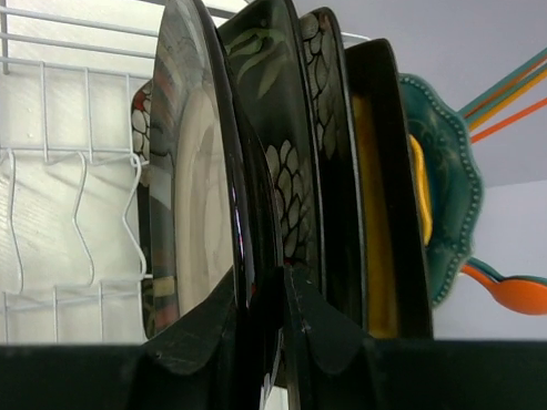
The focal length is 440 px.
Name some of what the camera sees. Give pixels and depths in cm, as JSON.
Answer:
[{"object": "striped-black round plate", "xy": [198, 192], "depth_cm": 20.9}, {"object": "orange spoon", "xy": [519, 294], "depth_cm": 31.4}]

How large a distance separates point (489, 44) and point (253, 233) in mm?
385

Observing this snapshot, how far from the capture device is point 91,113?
0.344 m

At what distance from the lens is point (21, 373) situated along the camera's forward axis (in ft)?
0.105

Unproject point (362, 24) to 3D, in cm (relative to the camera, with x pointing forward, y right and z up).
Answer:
(44.7, 9.0, 18.3)

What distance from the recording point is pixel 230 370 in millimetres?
83

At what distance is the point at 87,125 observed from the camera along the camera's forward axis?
0.342m

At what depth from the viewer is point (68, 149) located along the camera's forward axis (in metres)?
0.331

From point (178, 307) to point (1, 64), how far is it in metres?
0.227

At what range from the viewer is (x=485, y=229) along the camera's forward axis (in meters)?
0.560

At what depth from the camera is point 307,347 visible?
0.076 m

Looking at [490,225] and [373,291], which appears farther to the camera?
[490,225]

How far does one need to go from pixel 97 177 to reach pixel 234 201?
26.8 cm

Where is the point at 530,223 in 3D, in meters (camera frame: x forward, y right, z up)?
(0.515, 0.303, -0.021)

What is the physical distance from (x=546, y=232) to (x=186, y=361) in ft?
1.755

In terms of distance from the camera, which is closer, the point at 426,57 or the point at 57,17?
the point at 57,17

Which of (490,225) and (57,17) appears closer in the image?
(57,17)

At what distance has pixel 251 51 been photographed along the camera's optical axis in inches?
9.33
